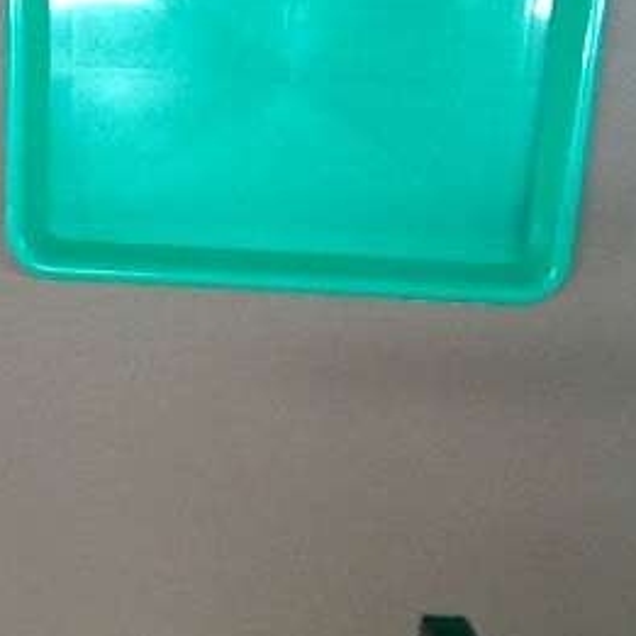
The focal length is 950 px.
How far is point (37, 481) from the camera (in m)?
0.63
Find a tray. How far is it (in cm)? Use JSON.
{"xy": [303, 59], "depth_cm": 56.0}
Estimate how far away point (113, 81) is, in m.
0.57
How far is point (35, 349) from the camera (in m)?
0.61
